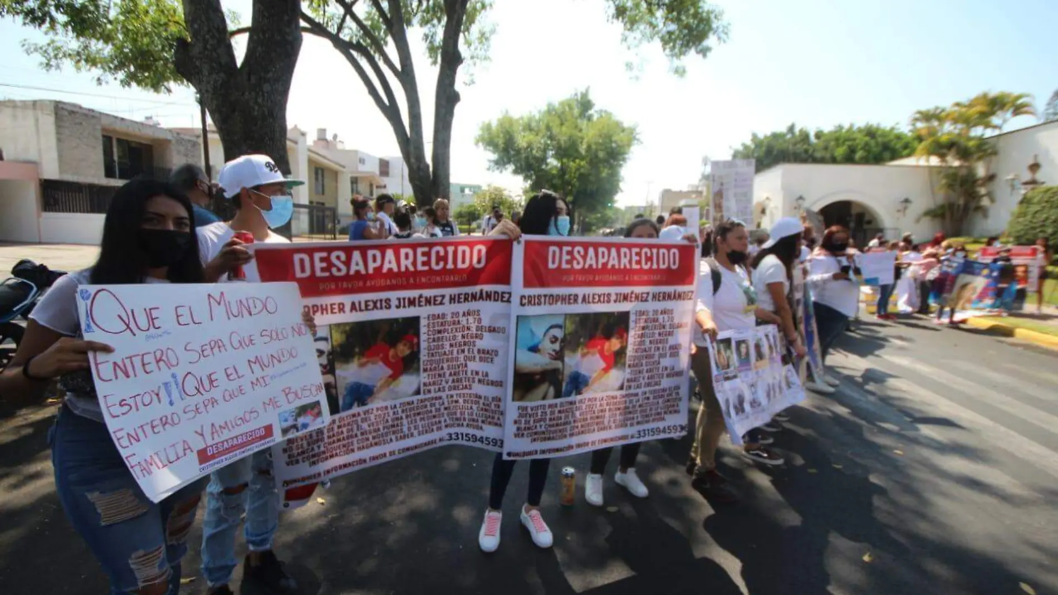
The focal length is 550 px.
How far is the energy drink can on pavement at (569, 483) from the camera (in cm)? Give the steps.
Edges: (568, 466), (568, 506)
True size ≈ 25.7 cm
Apparent size = 506 - 466 = 40 px
Distance = focal length · true size / apparent size = 550 · 25.7 / 40 = 353.4 cm
